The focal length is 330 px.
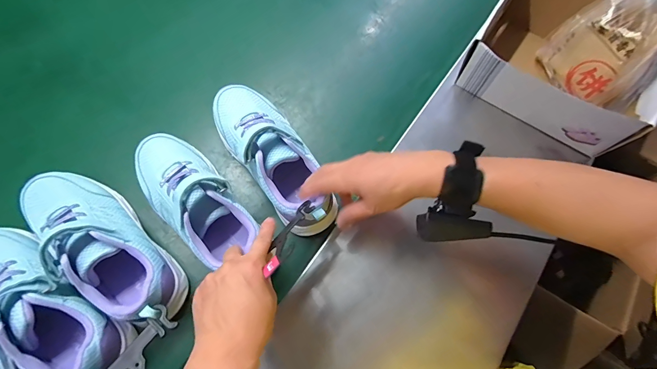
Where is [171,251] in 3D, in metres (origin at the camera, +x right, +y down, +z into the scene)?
(-0.208, 0.088, 0.440)

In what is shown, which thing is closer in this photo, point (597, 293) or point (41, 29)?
point (41, 29)

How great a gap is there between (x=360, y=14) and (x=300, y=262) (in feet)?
1.47

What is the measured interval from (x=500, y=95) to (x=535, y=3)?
0.18 metres

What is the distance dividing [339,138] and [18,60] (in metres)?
0.51

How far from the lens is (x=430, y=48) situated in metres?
0.54

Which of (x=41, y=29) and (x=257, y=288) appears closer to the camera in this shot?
(x=257, y=288)

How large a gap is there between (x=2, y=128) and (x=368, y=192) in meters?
0.54

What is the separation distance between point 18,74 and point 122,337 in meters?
0.43

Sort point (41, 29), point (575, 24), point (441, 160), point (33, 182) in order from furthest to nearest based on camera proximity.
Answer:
point (41, 29), point (575, 24), point (33, 182), point (441, 160)

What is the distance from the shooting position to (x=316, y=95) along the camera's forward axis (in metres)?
0.52

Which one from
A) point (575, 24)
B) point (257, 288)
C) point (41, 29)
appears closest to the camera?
point (257, 288)

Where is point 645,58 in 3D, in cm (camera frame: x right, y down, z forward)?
(40.0, -16.0, 42.0)

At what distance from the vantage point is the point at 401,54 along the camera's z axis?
0.55 metres

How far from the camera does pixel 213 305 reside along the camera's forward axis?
281 mm

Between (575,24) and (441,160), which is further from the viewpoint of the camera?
(575,24)

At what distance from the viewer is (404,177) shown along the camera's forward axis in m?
0.33

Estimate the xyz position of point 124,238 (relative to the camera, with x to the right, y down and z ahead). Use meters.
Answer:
(-0.229, 0.060, 0.372)

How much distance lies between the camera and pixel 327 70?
54.0 centimetres

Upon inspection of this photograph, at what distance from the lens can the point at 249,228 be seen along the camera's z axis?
38.8cm

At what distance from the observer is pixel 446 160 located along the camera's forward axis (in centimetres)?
32.2

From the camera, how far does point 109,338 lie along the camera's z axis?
0.36 m

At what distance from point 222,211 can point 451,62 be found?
408mm
